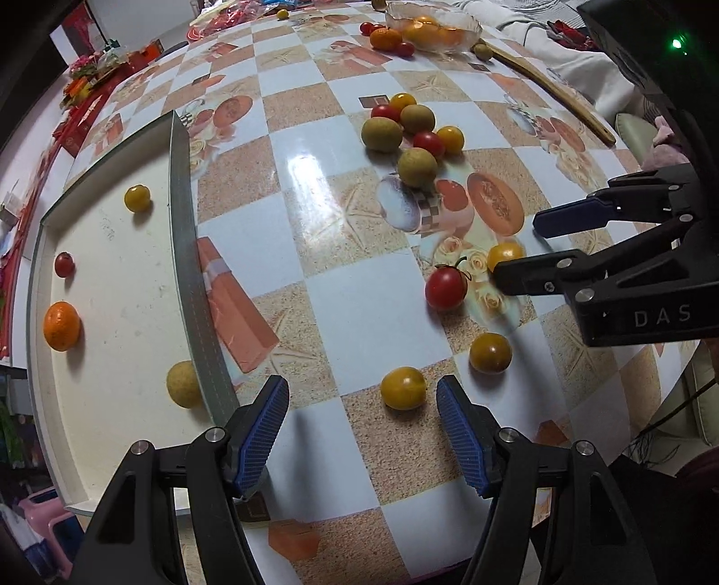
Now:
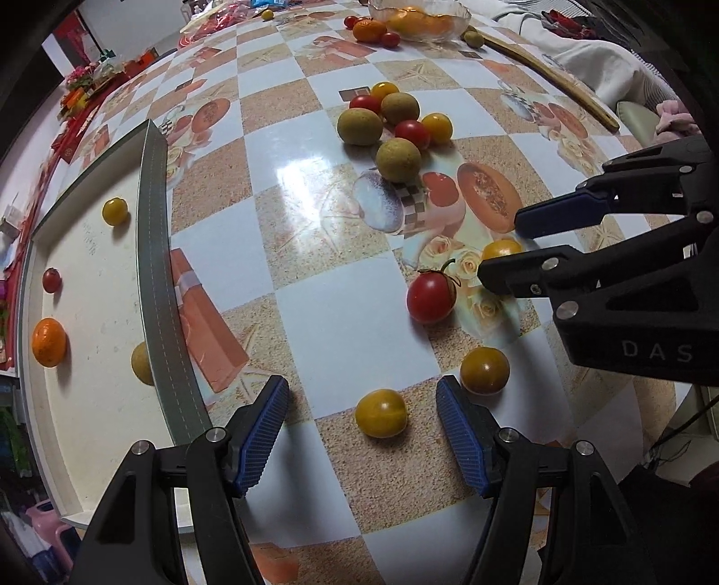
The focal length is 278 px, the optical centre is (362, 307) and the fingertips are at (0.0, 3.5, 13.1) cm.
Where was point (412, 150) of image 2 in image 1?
[430, 159]
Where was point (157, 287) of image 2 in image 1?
[189, 272]
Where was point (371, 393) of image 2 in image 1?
[395, 370]
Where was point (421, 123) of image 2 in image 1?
[437, 135]
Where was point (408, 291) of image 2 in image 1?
[426, 283]
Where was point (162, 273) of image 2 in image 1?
[189, 260]
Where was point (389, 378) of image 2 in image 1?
[408, 359]
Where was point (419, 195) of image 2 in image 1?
[433, 199]
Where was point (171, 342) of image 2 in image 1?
[203, 325]
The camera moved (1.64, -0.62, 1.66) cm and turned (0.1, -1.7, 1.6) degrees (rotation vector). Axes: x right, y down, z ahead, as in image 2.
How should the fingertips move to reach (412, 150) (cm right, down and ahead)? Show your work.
In image 1: (430, 159)
Lens distortion: too large to triangulate
Estimated depth ~ 13.0 cm
Right of the camera ~ 2.7 cm
Down from the camera ~ -8.4 cm
From the fingertips = (right, down, depth) - fingertips = (2.7, -8.4, 13.0) - (0.0, 3.5, 13.1) = (2.7, -11.9, -0.1) cm
Between the fingers? no
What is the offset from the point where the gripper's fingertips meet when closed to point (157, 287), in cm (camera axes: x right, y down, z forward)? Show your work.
In image 1: (189, 272)
Lens distortion: too large to triangulate
Estimated depth ~ 11.8 cm
Right of the camera ~ -10.9 cm
Down from the camera ~ -1.0 cm
From the fingertips = (right, down, depth) - fingertips = (-10.9, -1.0, 11.8) - (0.0, 3.5, 13.1) = (-10.9, -4.5, -1.3) cm
Between the fingers? no
